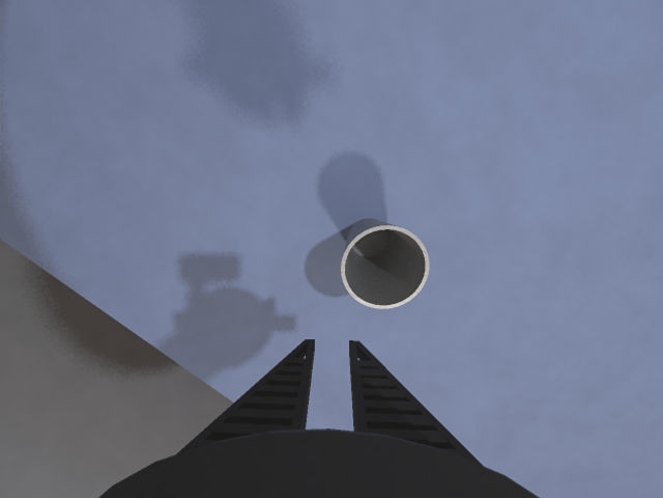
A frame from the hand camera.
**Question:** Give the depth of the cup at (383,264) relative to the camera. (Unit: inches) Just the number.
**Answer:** 10.9

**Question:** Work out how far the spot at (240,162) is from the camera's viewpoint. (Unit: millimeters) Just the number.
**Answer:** 284

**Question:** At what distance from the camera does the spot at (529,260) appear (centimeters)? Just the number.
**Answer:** 30.9

